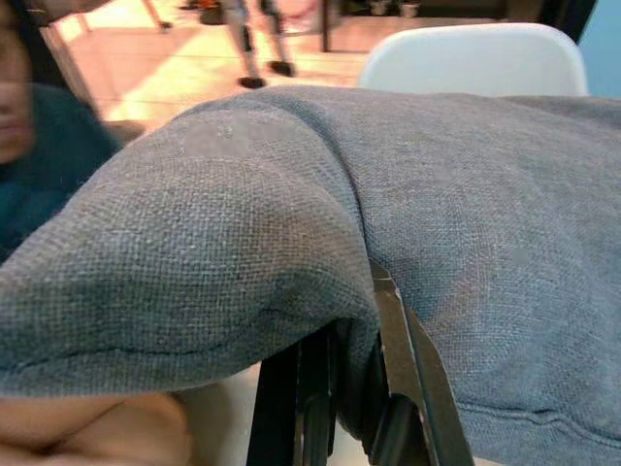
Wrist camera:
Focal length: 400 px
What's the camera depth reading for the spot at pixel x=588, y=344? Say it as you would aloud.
Ten centimetres
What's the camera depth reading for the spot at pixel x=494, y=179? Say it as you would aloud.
Eleven centimetres
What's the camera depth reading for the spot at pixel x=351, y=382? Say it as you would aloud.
Seven centimetres
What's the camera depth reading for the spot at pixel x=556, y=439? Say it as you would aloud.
Ten centimetres
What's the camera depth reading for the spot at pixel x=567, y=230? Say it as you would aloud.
Eleven centimetres
